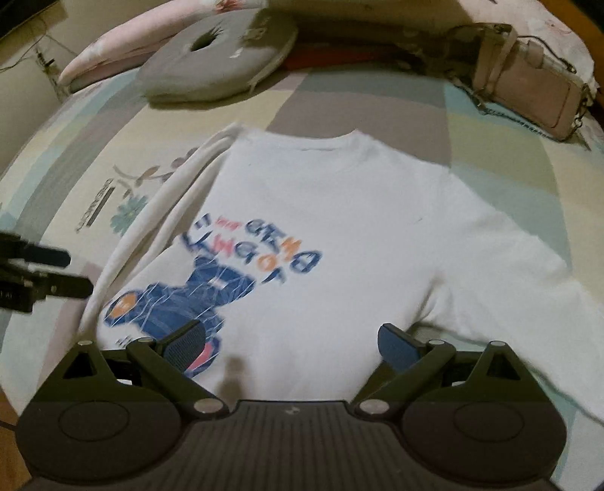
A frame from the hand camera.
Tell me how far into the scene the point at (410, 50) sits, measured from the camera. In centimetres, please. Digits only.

34.3

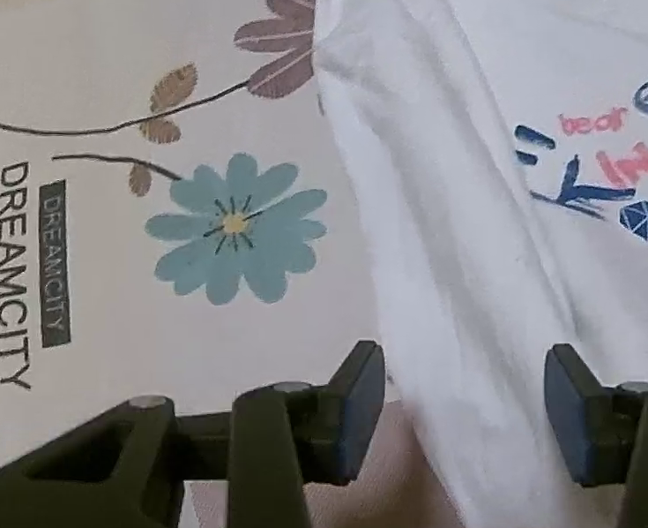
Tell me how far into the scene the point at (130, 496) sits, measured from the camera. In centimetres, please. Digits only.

7.7

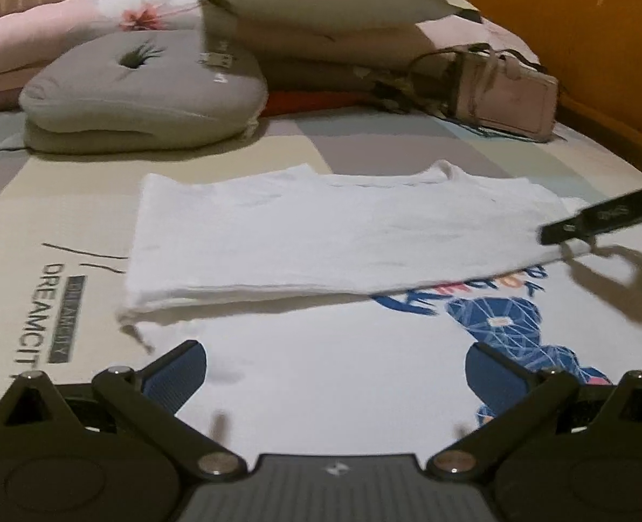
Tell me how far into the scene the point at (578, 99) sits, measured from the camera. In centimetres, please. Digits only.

79.5

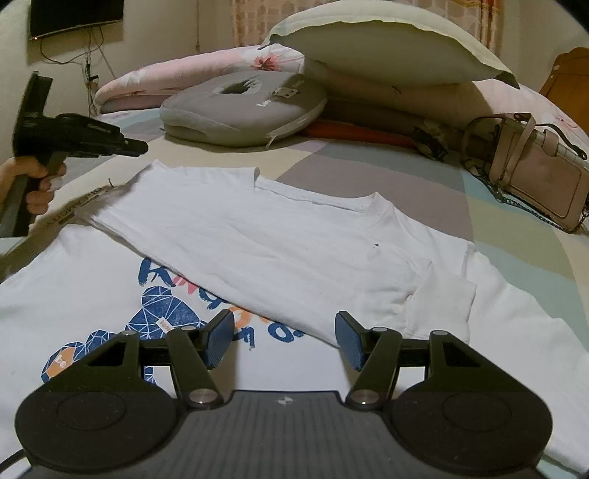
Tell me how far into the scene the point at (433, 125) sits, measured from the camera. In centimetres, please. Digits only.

47.8

